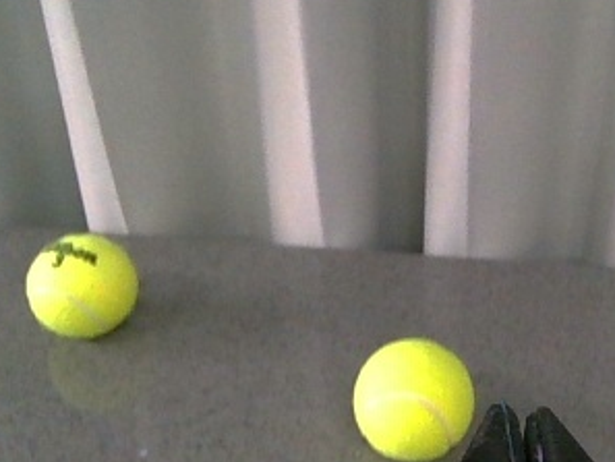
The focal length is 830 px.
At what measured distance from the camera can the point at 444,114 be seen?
60.1 centimetres

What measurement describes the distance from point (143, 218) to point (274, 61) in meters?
0.184

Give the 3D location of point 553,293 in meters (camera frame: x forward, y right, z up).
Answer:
(0.607, 0.187, -0.047)

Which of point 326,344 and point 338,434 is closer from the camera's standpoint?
point 338,434

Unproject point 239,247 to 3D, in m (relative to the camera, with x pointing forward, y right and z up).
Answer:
(0.687, -0.053, -0.014)

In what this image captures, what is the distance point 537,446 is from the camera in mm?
87

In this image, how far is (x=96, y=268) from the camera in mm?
557

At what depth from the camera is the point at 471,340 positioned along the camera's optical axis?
0.561 metres

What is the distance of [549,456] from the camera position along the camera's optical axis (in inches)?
3.33

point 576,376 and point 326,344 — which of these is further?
point 326,344

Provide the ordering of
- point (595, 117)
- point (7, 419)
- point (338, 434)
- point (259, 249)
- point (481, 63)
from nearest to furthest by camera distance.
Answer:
point (338, 434) → point (7, 419) → point (481, 63) → point (595, 117) → point (259, 249)

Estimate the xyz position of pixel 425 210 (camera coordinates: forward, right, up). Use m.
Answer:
(0.669, 0.097, 0.017)

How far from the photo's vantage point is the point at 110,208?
701mm

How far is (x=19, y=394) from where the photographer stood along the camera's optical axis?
21.38 inches

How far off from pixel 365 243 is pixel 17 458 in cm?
31.3

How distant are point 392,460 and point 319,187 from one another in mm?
248

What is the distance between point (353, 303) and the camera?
610 mm

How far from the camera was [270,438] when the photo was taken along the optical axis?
493 mm

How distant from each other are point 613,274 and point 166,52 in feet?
1.265

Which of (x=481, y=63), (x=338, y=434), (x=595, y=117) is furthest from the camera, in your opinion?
(x=595, y=117)

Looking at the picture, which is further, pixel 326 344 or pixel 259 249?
pixel 259 249

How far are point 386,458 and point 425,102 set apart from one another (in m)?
0.281

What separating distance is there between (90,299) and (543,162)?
0.343 m
